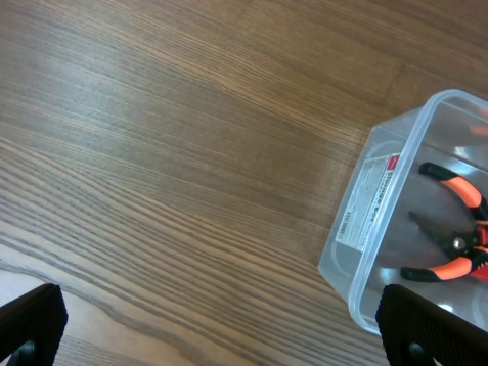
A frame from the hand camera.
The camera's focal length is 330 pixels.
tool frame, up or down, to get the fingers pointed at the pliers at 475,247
Go down.
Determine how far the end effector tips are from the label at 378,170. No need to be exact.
My estimate: 21 centimetres.
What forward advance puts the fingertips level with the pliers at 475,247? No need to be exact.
Around 19 centimetres to go.
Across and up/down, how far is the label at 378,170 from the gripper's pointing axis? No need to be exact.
Shift 12 centimetres right and 3 centimetres down.
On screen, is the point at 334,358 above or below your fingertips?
The point at 334,358 appears below the fingertips in the 2D image.
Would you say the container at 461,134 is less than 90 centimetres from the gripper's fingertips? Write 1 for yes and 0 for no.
1
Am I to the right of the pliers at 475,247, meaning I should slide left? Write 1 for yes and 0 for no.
0
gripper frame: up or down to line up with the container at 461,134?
Shift down.
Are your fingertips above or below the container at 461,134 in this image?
The fingertips appear below the container at 461,134 in the image.
